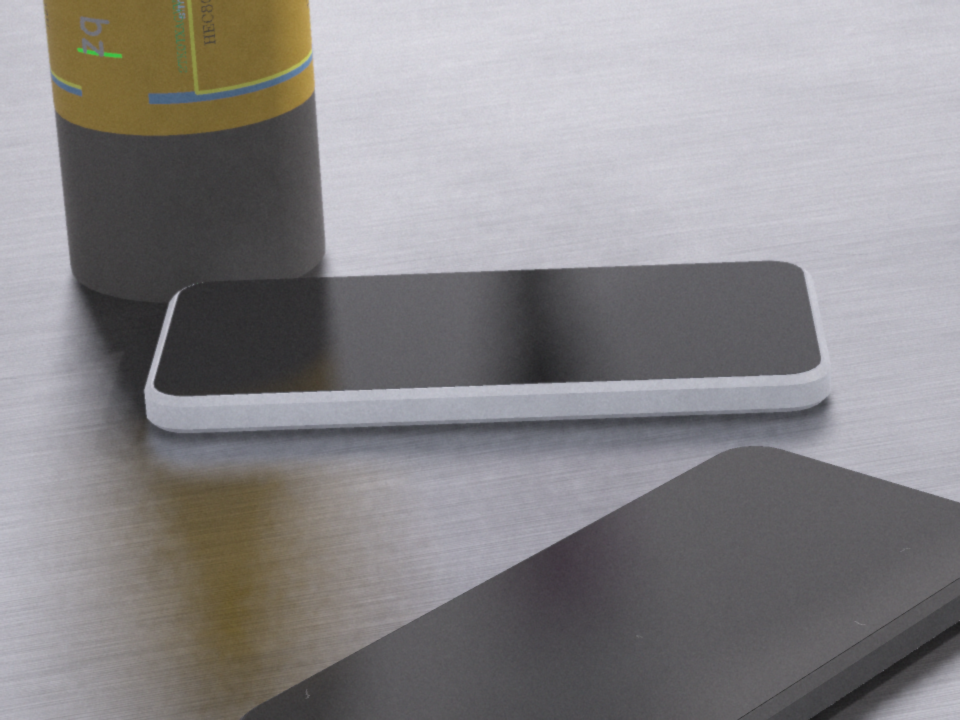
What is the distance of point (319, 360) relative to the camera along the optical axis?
2.246 feet

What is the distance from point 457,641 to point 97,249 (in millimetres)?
212

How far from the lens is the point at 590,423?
2.193 feet

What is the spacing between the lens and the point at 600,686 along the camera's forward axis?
547mm

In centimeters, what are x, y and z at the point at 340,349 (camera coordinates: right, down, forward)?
(-2.9, -0.2, 69.0)

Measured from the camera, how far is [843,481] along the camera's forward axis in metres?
0.617

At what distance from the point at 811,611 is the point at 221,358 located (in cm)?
16.9

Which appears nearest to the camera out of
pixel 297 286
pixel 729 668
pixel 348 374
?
pixel 729 668

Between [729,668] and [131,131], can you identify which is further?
[131,131]

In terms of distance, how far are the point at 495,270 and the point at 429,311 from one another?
4.7 cm

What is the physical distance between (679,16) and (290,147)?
21.9 cm

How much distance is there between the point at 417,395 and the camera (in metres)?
0.668

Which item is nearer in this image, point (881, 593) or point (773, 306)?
point (881, 593)

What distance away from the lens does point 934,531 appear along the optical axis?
596mm

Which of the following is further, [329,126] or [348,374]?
[329,126]

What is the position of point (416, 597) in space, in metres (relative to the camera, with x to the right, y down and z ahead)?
(-0.012, 0.043, 0.599)

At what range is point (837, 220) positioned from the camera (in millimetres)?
771

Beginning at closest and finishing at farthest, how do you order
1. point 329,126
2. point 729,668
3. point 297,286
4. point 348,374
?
point 729,668
point 348,374
point 297,286
point 329,126

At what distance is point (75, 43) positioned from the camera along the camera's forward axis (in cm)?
72.7

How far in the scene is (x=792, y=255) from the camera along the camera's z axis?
2.464 ft

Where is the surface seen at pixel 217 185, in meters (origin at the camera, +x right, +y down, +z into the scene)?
(-0.059, -0.039, 0.732)

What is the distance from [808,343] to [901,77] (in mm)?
206
